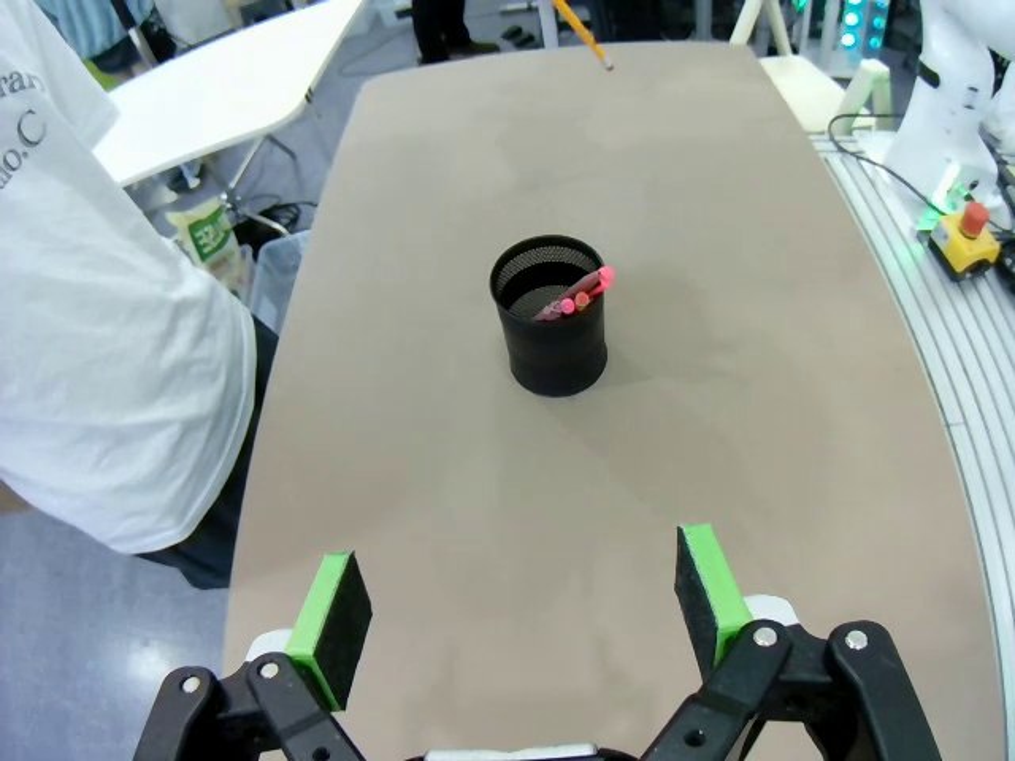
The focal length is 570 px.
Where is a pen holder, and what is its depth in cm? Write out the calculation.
Position in the image: (559, 357)
Endpoints: (544, 236), (552, 395)
Span in pixels = sqrt((552 - 544)**2 + (395 - 236)**2) = 159 px
True span ~ 12.3 cm
Depth = focal length * true span / span in pixels = 570 * 12.3 / 159 = 44.1 cm
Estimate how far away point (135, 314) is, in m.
0.475
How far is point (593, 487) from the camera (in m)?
0.419
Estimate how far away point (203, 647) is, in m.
1.350
